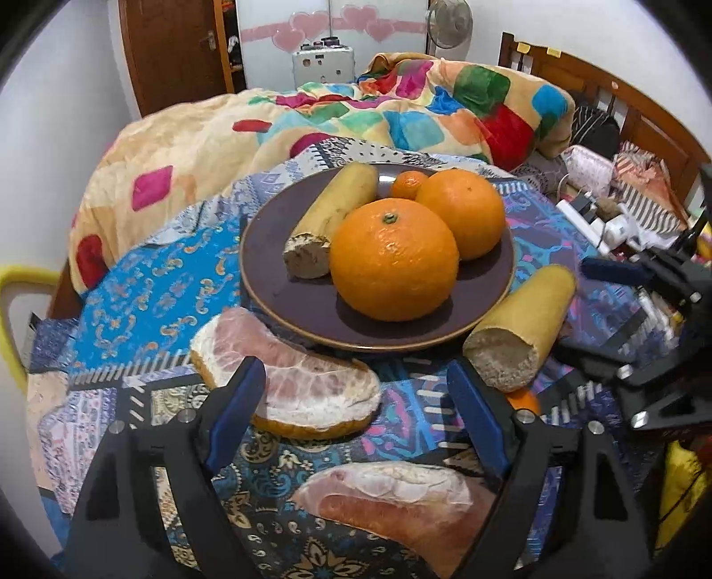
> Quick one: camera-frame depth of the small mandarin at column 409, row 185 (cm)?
18.6 cm
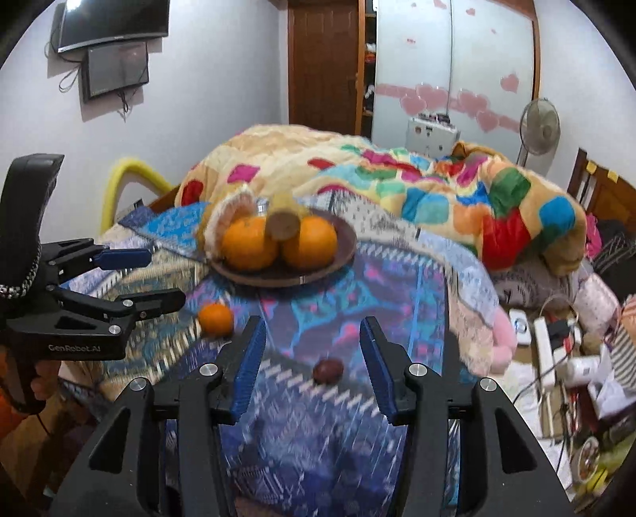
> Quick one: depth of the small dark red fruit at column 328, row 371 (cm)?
18.0 cm
